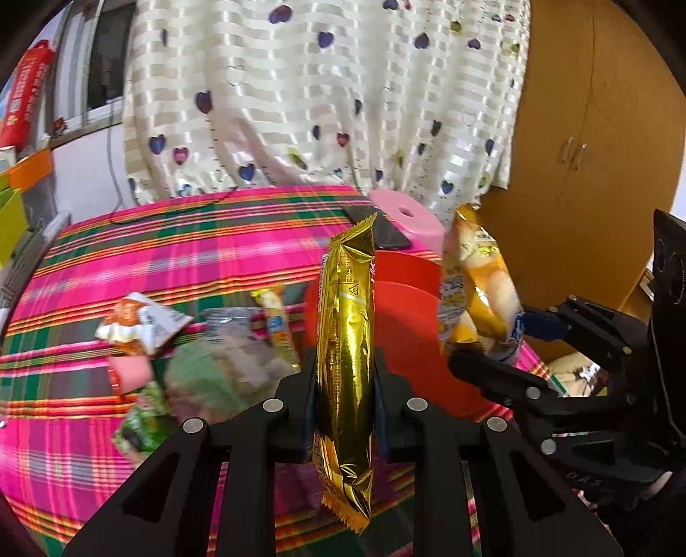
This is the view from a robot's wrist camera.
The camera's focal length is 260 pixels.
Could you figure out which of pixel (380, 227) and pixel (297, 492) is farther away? Pixel (380, 227)
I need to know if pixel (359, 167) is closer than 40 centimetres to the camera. No
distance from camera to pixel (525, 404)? Around 8.4 centimetres
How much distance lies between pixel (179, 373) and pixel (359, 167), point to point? Around 76.3 centimetres
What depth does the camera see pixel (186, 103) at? Around 43.3 centimetres
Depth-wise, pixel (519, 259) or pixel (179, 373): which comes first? Pixel (179, 373)
